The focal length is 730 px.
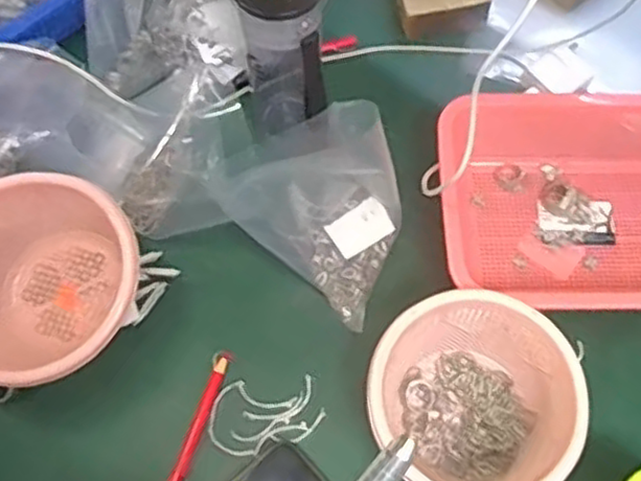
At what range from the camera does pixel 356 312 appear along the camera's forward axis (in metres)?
0.61

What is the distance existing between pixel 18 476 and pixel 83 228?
0.633 ft

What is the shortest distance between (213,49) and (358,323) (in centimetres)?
28.1

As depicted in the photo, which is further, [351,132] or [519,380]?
[519,380]

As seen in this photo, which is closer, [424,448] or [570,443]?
[570,443]

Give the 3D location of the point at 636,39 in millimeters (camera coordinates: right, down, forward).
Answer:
(325, -207, 719)

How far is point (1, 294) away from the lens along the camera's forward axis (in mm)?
605

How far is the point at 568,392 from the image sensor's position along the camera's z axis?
0.51 meters

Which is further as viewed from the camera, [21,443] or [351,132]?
[21,443]

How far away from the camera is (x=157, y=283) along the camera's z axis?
0.62 m

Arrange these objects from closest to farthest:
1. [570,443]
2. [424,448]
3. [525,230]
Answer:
[570,443] → [424,448] → [525,230]

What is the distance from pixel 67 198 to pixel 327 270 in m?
0.21

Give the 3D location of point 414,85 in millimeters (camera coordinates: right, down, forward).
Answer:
(96, -157, 725)

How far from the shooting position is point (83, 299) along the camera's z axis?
24.07 inches

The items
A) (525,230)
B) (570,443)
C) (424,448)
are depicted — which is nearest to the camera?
(570,443)

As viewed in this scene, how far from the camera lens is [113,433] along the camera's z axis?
586 mm

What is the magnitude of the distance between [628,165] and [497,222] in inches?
5.55

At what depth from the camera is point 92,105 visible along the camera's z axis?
24.91 inches

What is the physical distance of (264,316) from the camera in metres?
0.61

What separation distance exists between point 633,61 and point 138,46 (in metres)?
0.49

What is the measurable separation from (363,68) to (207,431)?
1.217 feet

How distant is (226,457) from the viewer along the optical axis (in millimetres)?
566

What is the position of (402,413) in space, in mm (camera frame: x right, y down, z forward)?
(65, 133, 575)
